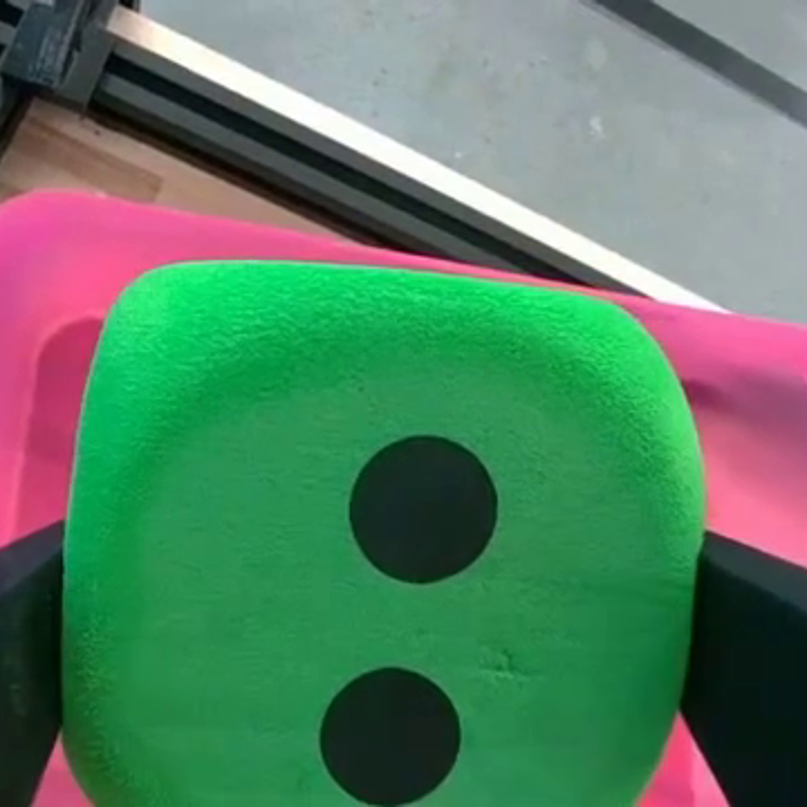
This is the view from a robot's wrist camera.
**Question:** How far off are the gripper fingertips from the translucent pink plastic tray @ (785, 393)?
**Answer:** 192 millimetres

